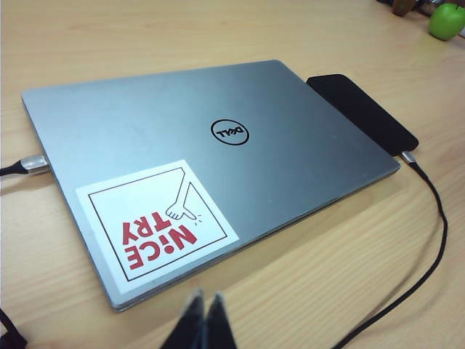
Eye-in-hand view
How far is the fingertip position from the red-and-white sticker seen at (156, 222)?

My estimate: 15.5 cm.

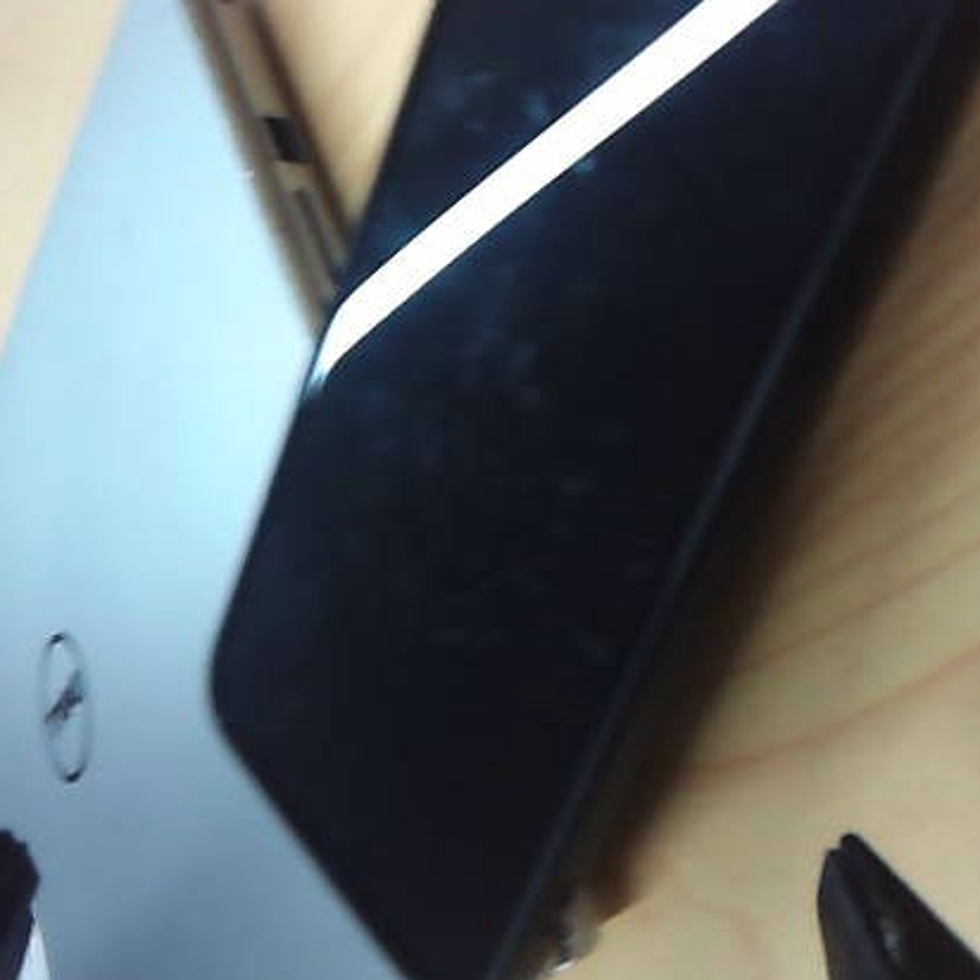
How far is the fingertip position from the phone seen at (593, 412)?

My estimate: 5.9 cm.

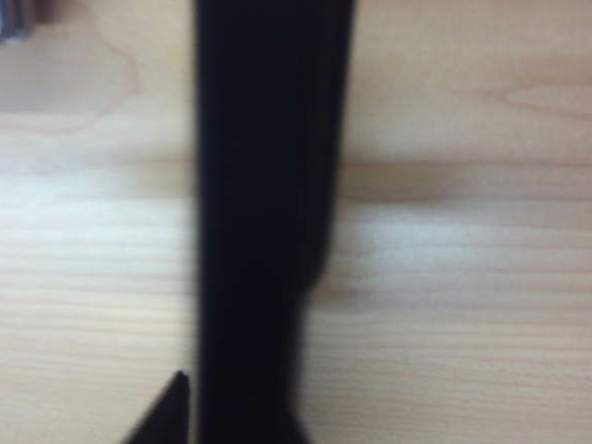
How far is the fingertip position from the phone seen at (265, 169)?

My estimate: 5.3 cm.

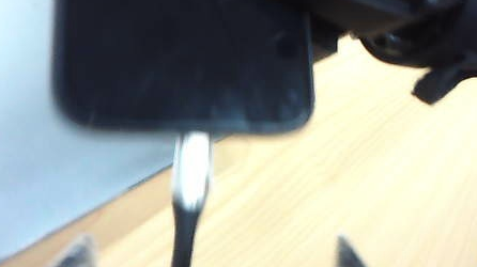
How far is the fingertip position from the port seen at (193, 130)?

My estimate: 4.4 cm.

